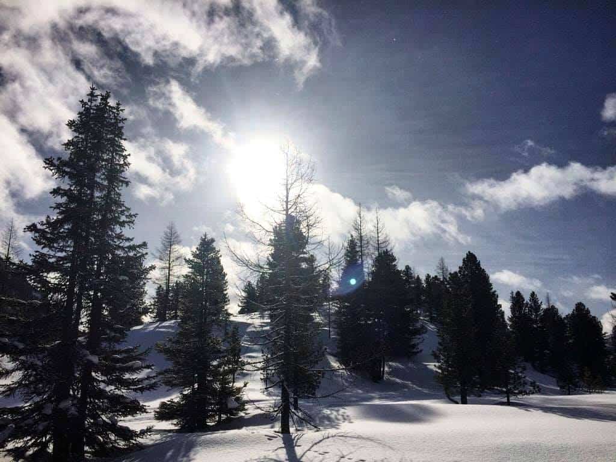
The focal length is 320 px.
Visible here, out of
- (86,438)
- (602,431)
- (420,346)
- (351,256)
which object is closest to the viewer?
(602,431)

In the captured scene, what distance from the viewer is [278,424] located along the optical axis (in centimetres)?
1631

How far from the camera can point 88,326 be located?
13.5 m

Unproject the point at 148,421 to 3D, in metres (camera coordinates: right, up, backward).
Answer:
(-11.41, -13.60, -22.64)

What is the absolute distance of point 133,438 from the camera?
1293 cm

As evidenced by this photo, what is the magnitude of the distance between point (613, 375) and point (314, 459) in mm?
55607

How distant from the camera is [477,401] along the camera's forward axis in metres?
26.8

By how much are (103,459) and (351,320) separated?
25500 mm

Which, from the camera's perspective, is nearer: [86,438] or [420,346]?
[86,438]

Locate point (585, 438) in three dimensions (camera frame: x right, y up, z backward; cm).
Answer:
(836, -625, -956)

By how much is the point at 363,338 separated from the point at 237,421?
17366 mm

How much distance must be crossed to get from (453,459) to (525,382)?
71.0 ft

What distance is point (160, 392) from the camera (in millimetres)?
30062

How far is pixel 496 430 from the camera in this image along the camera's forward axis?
10.8 m

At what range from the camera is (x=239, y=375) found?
33.7m

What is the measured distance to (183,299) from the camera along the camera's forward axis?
66.5ft

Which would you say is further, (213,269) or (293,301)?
(213,269)

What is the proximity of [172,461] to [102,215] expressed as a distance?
10.1 meters

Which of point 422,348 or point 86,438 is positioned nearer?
point 86,438

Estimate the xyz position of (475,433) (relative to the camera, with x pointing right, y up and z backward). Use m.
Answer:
(5.54, -6.69, -10.47)

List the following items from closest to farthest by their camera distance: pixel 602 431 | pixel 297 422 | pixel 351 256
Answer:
1. pixel 602 431
2. pixel 297 422
3. pixel 351 256

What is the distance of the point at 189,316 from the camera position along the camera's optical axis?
1980 cm

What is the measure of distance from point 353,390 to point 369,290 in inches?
412
